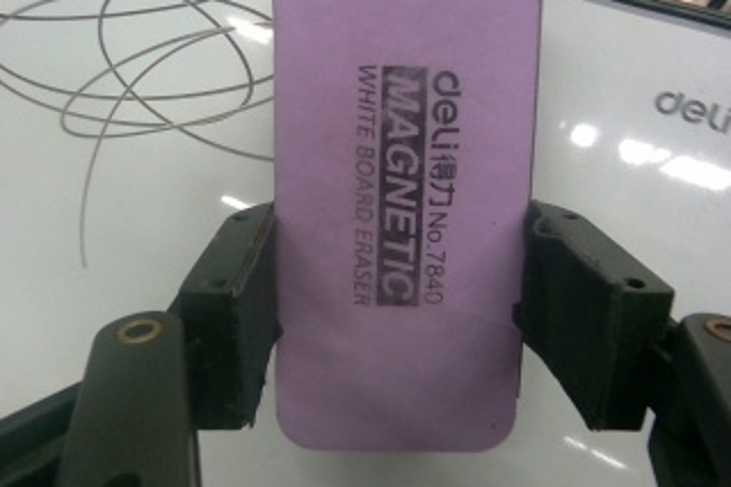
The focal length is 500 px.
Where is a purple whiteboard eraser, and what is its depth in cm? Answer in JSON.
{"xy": [405, 177], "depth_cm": 9.2}
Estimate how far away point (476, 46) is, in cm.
8.7
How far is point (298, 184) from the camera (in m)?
0.092
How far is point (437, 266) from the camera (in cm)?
9.5
